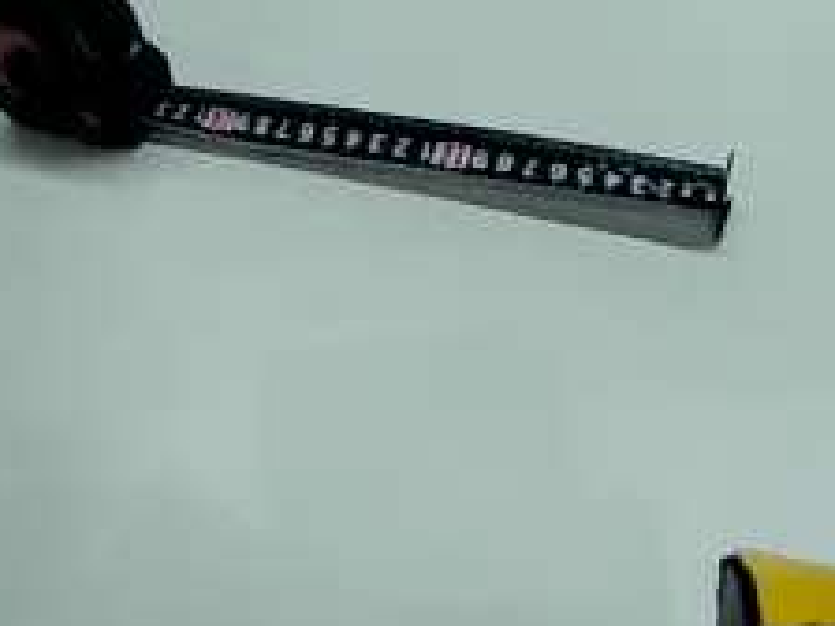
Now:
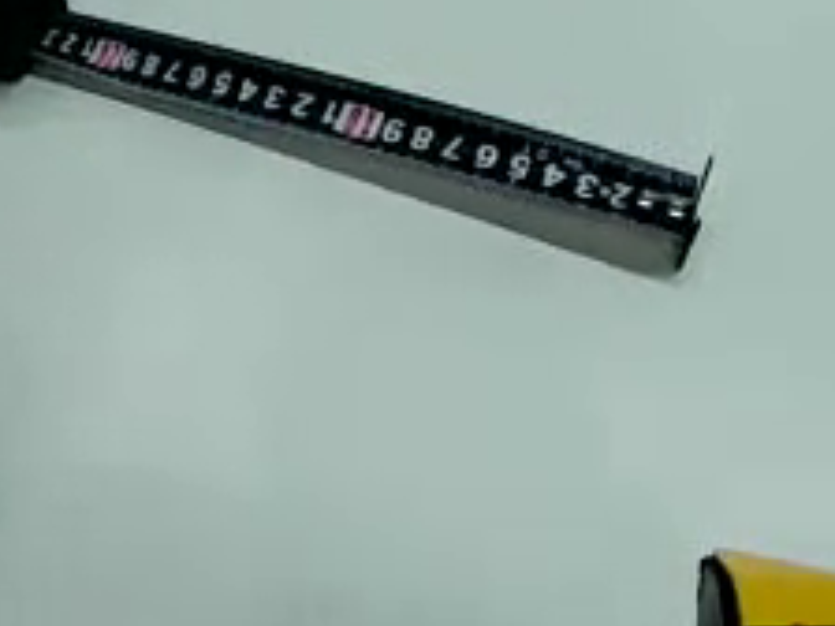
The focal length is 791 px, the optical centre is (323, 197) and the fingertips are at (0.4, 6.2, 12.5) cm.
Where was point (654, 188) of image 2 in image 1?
[692, 180]
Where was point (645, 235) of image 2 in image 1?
[689, 218]
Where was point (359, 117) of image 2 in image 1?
[451, 152]
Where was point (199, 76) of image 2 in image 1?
[308, 131]
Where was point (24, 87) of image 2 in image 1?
[141, 153]
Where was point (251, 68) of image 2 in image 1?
[355, 121]
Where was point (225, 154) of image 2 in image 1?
[328, 194]
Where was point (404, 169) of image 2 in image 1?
[489, 189]
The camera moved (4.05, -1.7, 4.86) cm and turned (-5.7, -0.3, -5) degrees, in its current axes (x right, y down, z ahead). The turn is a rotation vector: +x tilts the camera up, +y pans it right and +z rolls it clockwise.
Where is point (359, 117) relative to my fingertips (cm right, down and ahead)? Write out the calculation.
Same point in image 1: (451, 152)
Lens distortion: small
Corrected for the turn = (451, 152) rotated by (5.7, 0.3, 5) degrees = (463, 84)
Disparity in x = 463 − 359 = 104 px
Pixels from centre = 463 − 323 = 140 px
Depth = (focal length × move right − pixels from centre × move ahead) ÷ disparity = (791 × 4.05 − 140 × 4.86) ÷ 104 = (3203.55 − 680.4) ÷ 104 = 2523.15 ÷ 104 = 24.3 cm
Right of the camera = (x − centre x) × depth ÷ focal length = (359 − 323) × 24.3 ÷ 791 = 1.1 cm
Down from the camera = (y − centre y) × depth ÷ focal length = (117 − 197) × 24.3 ÷ 791 = -2.5 cm
From the fingertips = (right, down, depth) − fingertips = (1.1, -2.5, 24.3) − (0.4, 6.2, 12.5) = (0.7, -8.7, 11.8) cm
Between the fingers? no
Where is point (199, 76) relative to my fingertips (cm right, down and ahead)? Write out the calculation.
Same point in image 1: (308, 131)
Lens distortion: small
Corrected for the turn = (308, 131) rotated by (5.7, 0.3, 5) degrees = (321, 50)
Disparity in x = 321 − 199 = 122 px
Pixels from centre = 321 − 323 = -2 px
Depth = (focal length × move right − pixels from centre × move ahead) ÷ disparity = (791 × 4.05 − (-2) × 4.86) ÷ 122 = (3203.55 − (-9.72)) ÷ 122 = 3213.27 ÷ 122 = 26.3 cm
Right of the camera = (x − centre x) × depth ÷ focal length = (199 − 323) × 26.3 ÷ 791 = -4.1 cm
Down from the camera = (y − centre y) × depth ÷ focal length = (76 − 197) × 26.3 ÷ 791 = -4.0 cm
From the fingertips = (right, down, depth) − fingertips = (-4.1, -4.0, 26.3) − (0.4, 6.2, 12.5) = (-4.5, -10.2, 13.8) cm
Between the fingers? no
